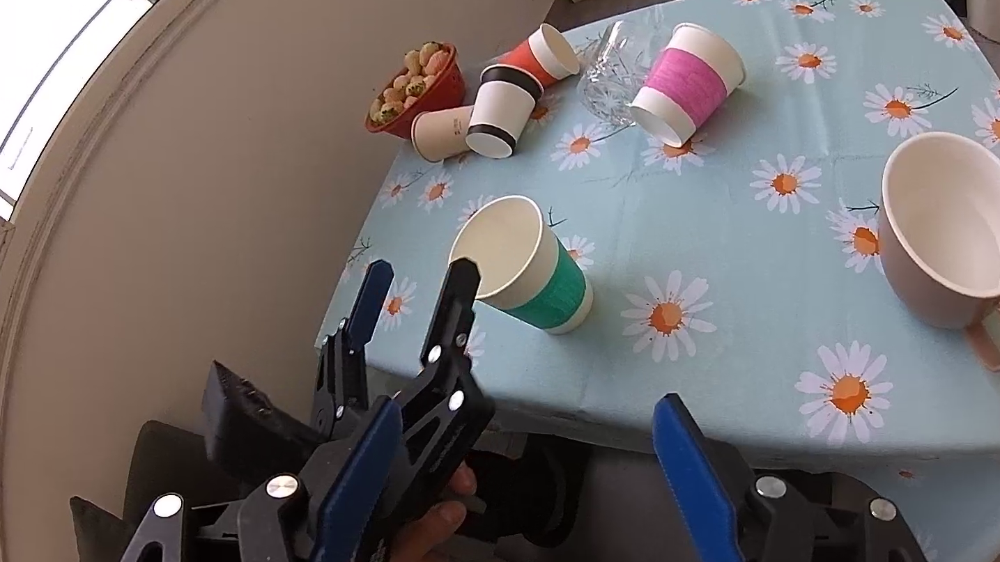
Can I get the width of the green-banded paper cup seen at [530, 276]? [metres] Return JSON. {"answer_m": 0.059}
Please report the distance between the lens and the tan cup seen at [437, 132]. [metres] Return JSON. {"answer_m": 0.492}
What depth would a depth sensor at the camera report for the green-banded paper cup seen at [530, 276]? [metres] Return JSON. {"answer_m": 0.257}
